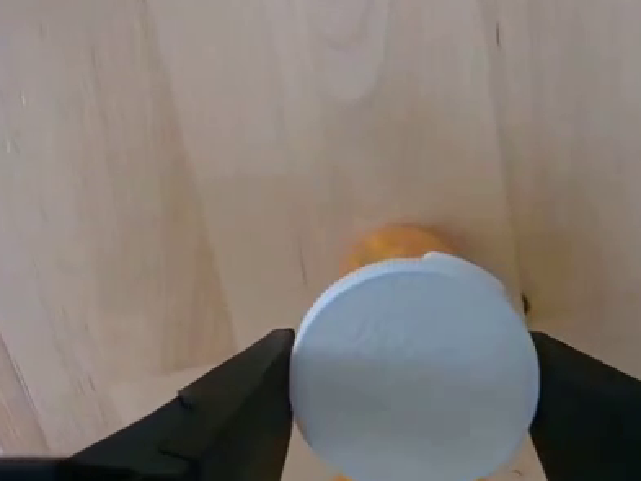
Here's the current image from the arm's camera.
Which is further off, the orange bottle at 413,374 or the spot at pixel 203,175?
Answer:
As for the orange bottle at 413,374 and the spot at pixel 203,175, the farther away is the spot at pixel 203,175.
